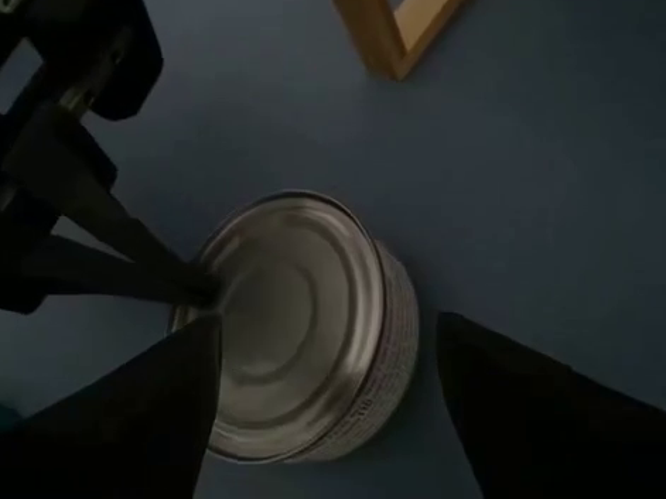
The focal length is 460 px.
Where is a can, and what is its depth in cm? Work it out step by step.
Location: (316, 307)
Edges: (301, 192), (317, 460)
Apparent span = √((317 − 301)² + (460 − 192)²) = 268 px
Real span ≈ 9.1 cm
Depth = focal length × real span ÷ apparent span = 460 × 9.1 ÷ 268 = 15.6 cm
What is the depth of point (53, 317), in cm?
25.8
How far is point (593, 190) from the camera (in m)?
0.153
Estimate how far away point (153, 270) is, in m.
0.175
